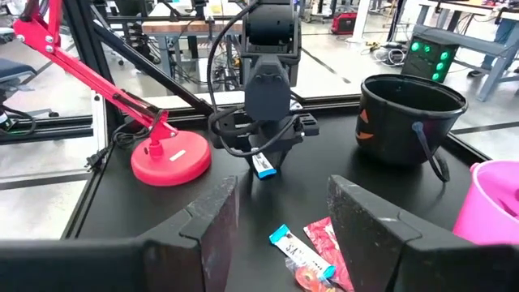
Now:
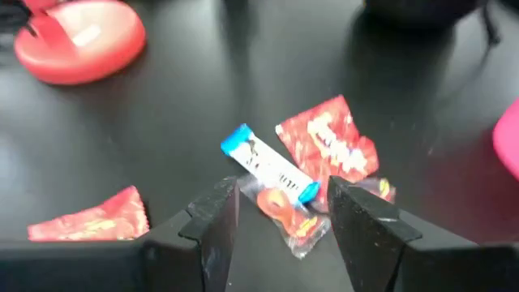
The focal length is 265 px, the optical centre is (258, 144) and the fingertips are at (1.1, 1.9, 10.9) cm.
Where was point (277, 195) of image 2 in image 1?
[308, 271]
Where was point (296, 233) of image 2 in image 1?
out of view
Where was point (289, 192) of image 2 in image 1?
[316, 270]
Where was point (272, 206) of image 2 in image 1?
[305, 279]
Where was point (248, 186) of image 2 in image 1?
[289, 265]
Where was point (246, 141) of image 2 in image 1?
[285, 235]
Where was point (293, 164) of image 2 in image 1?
[317, 253]
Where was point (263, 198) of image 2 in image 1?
[299, 273]
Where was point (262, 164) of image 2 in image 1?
[297, 252]
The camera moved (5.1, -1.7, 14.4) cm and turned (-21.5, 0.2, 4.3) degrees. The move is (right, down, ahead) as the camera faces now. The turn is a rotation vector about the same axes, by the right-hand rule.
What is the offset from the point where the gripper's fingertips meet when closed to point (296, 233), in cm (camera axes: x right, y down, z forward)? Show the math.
Same point in image 1: out of view, so can't triangulate
Depth ≈ 19.3 cm
Right of the camera = (x - centre x) · depth / focal length = (296 - 258) · 19.3 / 265 = 2.8 cm
Down from the camera = (y - centre y) · depth / focal length = (233 - 144) · 19.3 / 265 = 6.5 cm
Offset = (right, down, depth) - fingertips = (2.8, 6.5, 19.3) - (1.1, 1.9, 10.9) = (1.7, 4.6, 8.4) cm
Between the fingers? no
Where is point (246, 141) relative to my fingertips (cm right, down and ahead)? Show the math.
Same point in image 1: (285, 235)
Lens distortion: small
Without the rotation = (285, 235) rotated by (21.5, -0.2, -4.3) degrees = (285, 130)
Parallax in x = 285 - 246 = 39 px
Pixels from centre = 285 - 258 = 27 px
Depth = (focal length · move right - pixels from centre · move ahead) / parallax = (265 · 5.1 - 27 · 14.4) / 39 = (1351.5 - 388.8) / 39 = 962.7 / 39 = 24.7 cm
Right of the camera = (x - centre x) · depth / focal length = (246 - 258) · 24.7 / 265 = -1.1 cm
Down from the camera = (y - centre y) · depth / focal length = (141 - 144) · 24.7 / 265 = -0.3 cm
Offset = (right, down, depth) - fingertips = (-1.1, -0.3, 24.7) - (1.1, 1.9, 10.9) = (-2.2, -2.2, 13.8) cm
Between the fingers? no
